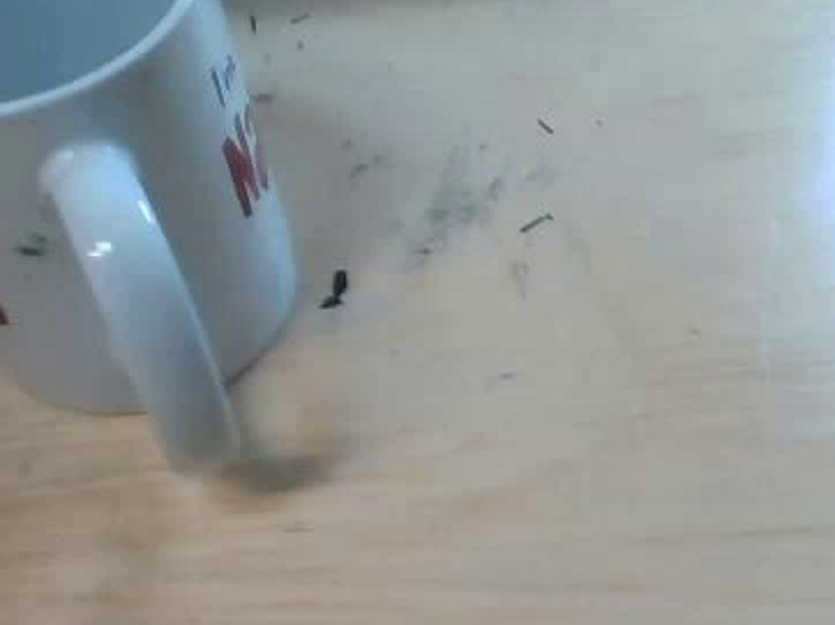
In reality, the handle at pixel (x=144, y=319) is 17 mm wide.
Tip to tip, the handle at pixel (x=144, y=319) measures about 70 mm.
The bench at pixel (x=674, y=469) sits 330 mm from the camera.
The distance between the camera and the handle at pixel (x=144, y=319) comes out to 271 mm.
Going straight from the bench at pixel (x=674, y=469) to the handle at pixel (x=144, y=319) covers 125 mm.
